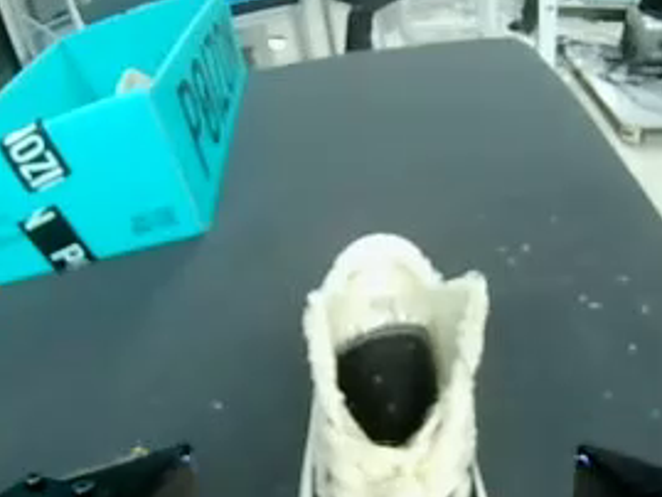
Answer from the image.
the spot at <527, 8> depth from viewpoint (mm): 1293
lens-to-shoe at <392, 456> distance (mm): 205
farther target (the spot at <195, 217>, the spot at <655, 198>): spot at <655, 198>
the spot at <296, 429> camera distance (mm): 318
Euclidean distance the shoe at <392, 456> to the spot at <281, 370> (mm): 163
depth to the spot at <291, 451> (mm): 307
